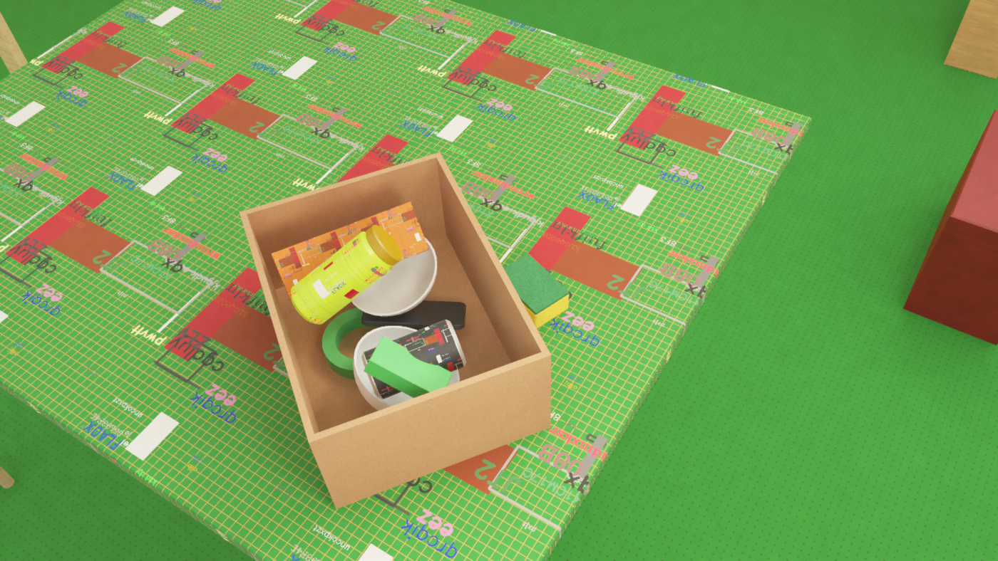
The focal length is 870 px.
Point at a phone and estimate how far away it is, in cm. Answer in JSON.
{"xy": [422, 315], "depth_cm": 125.9}
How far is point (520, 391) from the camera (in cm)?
108.3
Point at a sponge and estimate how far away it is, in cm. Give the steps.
Location: (537, 290)
Edge pixels: (521, 257), (556, 315)
Apparent size = √((556 − 521)² + (315 − 257)²) = 68 px
Actual size ≈ 10.6 cm
Distance from the camera = focal length × actual size ÷ apparent size = 870 × 10.6 ÷ 68 = 135.6 cm
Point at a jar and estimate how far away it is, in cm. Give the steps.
Location: (346, 275)
Edge pixels: (298, 312), (392, 238)
Apparent size = √((392 − 298)² + (312 − 238)²) = 120 px
Actual size ≈ 15.5 cm
Distance from the camera = focal length × actual size ÷ apparent size = 870 × 15.5 ÷ 120 = 112.4 cm
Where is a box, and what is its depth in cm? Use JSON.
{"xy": [405, 370], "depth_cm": 107.9}
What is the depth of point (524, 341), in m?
1.124
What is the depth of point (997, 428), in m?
2.159
